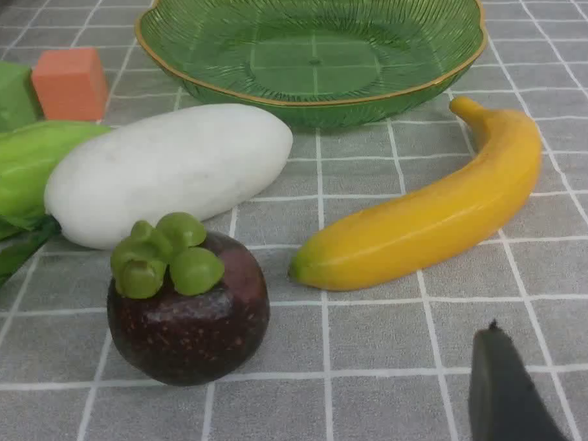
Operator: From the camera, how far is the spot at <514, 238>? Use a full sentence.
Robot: From the look of it, the spot at <514, 238> is 30.8 centimeters from the camera.
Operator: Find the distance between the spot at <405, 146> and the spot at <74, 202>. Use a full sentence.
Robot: Measured in 3D, the distance from the spot at <405, 146> to the spot at <74, 202> is 20.1 centimeters.
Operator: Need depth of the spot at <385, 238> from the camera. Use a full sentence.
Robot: The camera sees the spot at <385, 238> at a depth of 27.3 centimeters.
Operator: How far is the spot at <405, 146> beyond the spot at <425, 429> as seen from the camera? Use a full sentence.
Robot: Subtracting the depth of the spot at <425, 429> from that of the spot at <405, 146> gives 14.5 centimeters.
